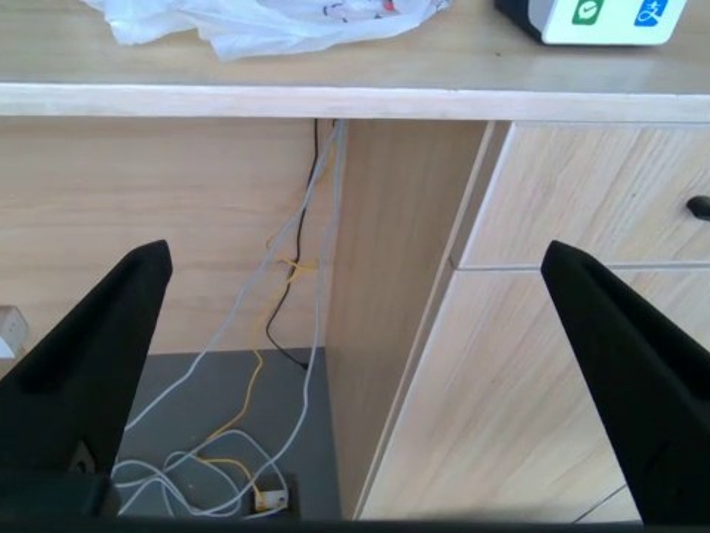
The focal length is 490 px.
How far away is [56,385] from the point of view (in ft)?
0.252

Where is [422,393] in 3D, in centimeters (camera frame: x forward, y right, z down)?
(52.4, 6.9, 13.7)

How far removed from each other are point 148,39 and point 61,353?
0.808 ft

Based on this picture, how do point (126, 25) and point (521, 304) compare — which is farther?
point (521, 304)

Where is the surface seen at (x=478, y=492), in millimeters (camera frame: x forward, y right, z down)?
(767, 190, 356)

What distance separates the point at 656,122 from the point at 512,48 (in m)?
0.105

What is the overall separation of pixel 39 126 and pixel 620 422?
2.861ft

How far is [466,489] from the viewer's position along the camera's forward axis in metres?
0.749

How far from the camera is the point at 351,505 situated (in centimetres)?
86.8

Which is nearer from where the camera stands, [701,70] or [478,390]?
[701,70]

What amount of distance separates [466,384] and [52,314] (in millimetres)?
937

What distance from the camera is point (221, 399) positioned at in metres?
1.106

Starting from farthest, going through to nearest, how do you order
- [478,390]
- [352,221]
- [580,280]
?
[352,221] > [478,390] > [580,280]

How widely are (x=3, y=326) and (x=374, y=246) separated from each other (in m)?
0.819

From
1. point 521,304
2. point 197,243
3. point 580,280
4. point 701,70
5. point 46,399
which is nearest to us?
point 46,399

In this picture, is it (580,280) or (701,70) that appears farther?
(701,70)

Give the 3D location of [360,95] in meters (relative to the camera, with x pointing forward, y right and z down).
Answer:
(0.284, 0.001, -0.099)

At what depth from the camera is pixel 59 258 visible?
0.909 m

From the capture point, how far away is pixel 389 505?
30.22 inches

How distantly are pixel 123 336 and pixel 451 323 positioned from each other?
0.382m

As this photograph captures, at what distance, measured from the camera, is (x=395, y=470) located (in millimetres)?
659

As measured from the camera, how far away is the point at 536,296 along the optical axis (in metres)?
0.441

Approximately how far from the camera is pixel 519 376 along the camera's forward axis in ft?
1.745
